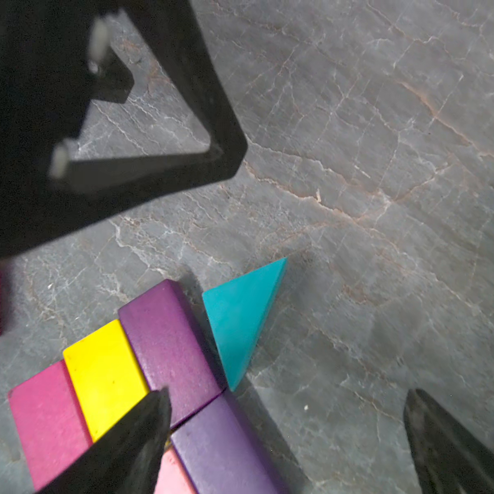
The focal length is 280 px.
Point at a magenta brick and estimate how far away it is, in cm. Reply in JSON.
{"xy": [157, 318], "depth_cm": 13.7}
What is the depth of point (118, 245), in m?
0.160
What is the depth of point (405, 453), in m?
0.136
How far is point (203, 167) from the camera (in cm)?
9.2
